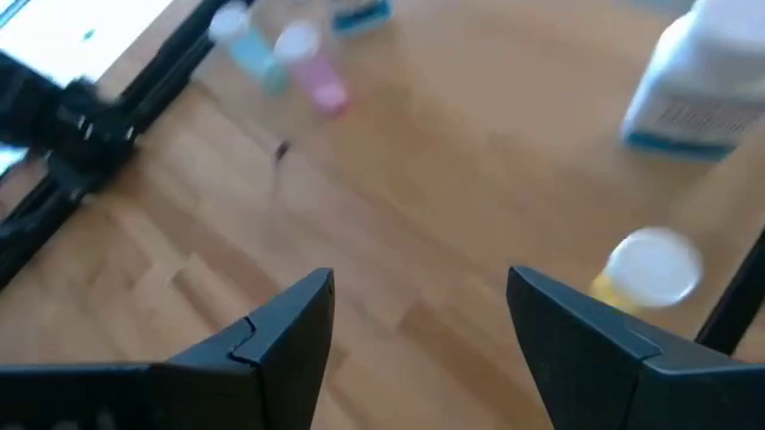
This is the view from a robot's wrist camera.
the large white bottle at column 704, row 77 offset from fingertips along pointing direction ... 6.4 cm
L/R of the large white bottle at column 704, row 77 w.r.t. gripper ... right
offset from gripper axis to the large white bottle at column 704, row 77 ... 11.2 cm to the right; 5.4 cm up
